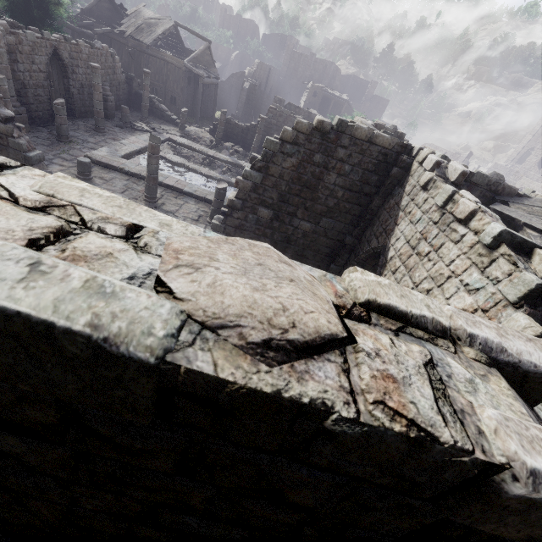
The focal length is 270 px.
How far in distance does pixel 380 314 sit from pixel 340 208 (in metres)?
9.77

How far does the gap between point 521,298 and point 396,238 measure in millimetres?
4150

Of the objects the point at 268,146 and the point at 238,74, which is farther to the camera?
the point at 238,74

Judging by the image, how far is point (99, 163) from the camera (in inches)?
613

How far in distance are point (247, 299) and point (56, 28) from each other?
37.4 meters

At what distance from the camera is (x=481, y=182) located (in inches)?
365

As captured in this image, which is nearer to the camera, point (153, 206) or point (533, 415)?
point (533, 415)

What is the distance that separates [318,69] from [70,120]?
55.1m

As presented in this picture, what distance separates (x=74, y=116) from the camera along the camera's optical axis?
1978 cm

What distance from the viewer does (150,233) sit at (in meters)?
1.06

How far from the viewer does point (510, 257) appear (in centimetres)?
450

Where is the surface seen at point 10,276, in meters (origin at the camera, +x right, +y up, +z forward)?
(-0.62, -0.01, 0.64)

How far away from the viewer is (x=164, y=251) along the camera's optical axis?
891 millimetres

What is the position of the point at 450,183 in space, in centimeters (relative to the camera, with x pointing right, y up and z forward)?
(484, 236, 729)

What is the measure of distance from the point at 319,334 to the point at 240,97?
4583cm

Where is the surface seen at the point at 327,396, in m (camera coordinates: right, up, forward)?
(0.15, -0.34, 0.74)

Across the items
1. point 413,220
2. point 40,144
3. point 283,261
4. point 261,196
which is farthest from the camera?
point 40,144

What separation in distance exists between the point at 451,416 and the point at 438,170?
8.28 m

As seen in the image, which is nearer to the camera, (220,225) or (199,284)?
(199,284)

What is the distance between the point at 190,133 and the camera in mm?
24828

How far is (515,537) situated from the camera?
92 cm

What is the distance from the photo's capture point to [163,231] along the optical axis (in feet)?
3.60

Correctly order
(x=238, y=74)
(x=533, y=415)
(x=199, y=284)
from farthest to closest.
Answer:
(x=238, y=74)
(x=533, y=415)
(x=199, y=284)
